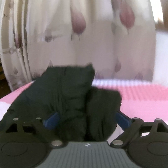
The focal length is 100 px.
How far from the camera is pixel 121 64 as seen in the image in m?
0.551

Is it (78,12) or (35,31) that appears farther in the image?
(35,31)

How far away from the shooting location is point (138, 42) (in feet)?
1.531

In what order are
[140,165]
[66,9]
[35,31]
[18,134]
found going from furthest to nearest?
[35,31]
[66,9]
[18,134]
[140,165]

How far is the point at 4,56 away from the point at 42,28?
0.579 meters

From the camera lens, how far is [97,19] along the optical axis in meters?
0.497

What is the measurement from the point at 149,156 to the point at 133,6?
609 millimetres

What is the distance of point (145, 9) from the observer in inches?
14.90

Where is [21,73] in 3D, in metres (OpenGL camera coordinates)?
(-0.664, 0.122, -0.966)

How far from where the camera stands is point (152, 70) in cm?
51.2

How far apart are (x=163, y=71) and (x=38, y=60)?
0.903m

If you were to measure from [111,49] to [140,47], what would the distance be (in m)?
0.169

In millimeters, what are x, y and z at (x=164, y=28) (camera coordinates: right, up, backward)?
(446, 320, -390)

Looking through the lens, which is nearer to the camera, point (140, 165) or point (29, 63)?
point (140, 165)

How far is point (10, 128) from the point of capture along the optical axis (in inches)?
2.56

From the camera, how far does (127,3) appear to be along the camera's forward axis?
0.379 m

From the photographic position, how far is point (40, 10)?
582 mm

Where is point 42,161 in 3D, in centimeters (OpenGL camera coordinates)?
(-2.1, -3.8, -3.7)

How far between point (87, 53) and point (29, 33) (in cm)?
48.7

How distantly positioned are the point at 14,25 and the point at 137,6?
3.109 feet

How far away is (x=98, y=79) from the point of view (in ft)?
2.203

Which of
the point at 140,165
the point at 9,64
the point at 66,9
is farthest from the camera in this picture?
the point at 9,64

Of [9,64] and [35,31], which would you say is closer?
[35,31]
